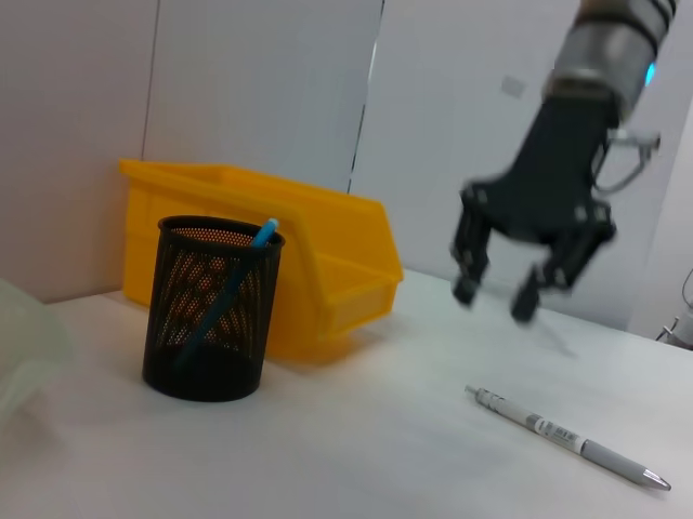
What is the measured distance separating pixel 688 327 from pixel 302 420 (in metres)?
1.706

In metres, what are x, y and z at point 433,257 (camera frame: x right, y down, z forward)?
(0.129, -0.006, 0.907)

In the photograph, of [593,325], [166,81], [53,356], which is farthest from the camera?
[593,325]

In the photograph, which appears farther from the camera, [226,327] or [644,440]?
[644,440]

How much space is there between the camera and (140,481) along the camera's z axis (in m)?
0.328

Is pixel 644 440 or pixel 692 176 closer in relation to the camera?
pixel 644 440

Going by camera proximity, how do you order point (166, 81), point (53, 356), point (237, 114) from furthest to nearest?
point (237, 114)
point (166, 81)
point (53, 356)

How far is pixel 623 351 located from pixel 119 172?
0.537 m

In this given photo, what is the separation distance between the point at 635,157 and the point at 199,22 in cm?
52.0

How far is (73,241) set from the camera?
552mm

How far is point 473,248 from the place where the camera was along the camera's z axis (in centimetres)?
41.7

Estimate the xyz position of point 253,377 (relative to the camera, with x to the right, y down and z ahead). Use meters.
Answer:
(-0.057, 0.077, 0.441)

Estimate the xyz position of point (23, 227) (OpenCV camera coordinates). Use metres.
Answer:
(-0.241, -0.027, 0.507)

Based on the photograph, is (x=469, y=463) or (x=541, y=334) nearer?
(x=469, y=463)

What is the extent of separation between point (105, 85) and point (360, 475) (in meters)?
0.372

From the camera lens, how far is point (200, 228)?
46.4cm

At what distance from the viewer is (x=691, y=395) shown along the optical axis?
0.609 m

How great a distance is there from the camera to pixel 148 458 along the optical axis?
0.349 metres

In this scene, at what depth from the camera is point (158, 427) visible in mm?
381

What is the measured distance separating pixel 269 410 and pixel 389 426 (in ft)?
0.260

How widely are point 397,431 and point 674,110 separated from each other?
0.563 m

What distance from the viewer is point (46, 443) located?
34.6 centimetres

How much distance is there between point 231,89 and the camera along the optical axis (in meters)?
0.673
